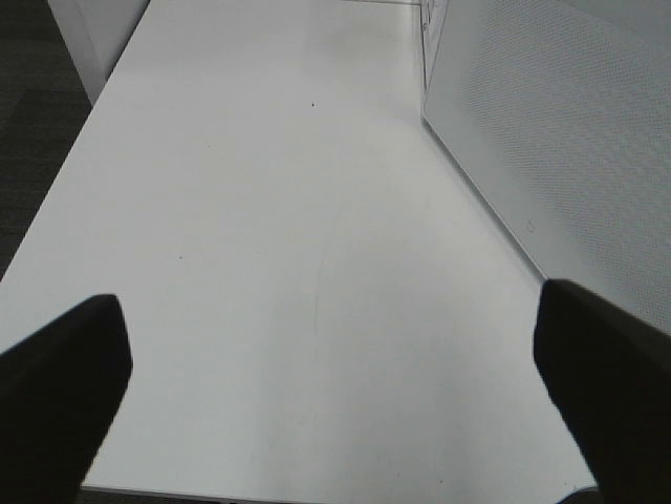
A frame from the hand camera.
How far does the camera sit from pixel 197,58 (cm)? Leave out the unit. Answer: 60.1
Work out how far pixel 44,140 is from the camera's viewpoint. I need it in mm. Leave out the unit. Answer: 1496
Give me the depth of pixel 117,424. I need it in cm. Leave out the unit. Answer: 34.8
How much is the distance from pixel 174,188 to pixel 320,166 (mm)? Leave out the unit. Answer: 138
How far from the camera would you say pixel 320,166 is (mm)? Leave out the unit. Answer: 501
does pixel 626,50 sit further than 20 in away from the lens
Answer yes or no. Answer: No.
